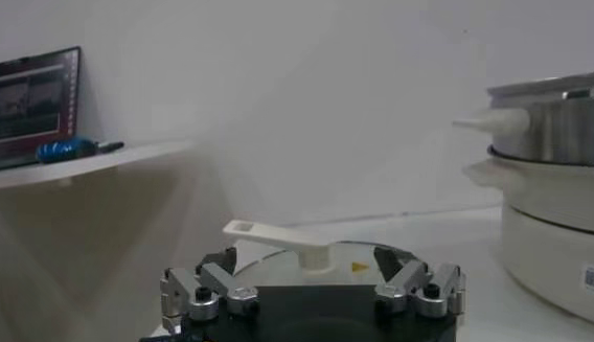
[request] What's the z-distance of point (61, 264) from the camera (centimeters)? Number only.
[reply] 83.1
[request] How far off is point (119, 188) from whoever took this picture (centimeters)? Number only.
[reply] 76.3
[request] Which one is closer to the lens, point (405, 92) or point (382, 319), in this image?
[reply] point (382, 319)
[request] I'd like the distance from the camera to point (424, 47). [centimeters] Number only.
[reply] 62.0
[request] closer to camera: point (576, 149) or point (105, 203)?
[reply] point (576, 149)
